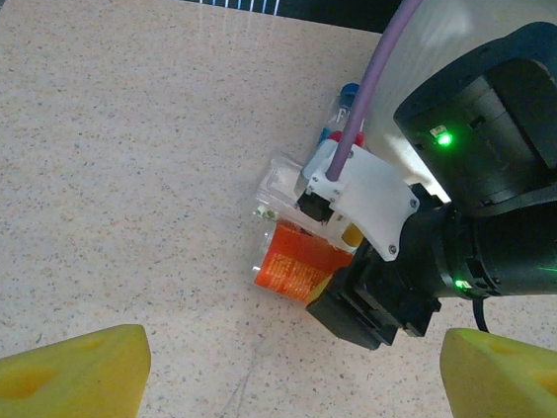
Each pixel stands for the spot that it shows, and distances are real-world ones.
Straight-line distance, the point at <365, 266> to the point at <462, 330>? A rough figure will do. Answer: It comes to 0.16 m.
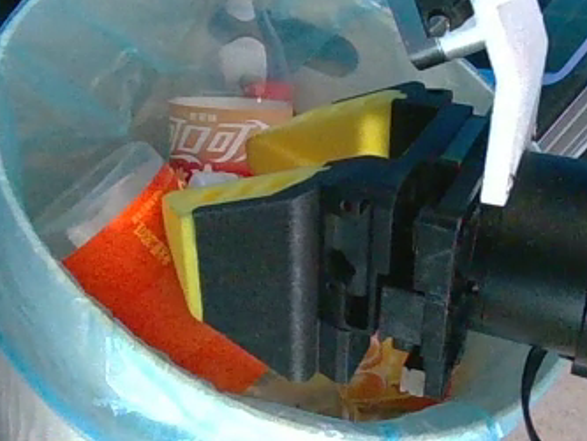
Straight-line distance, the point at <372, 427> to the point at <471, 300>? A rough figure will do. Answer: It comes to 0.05 m.
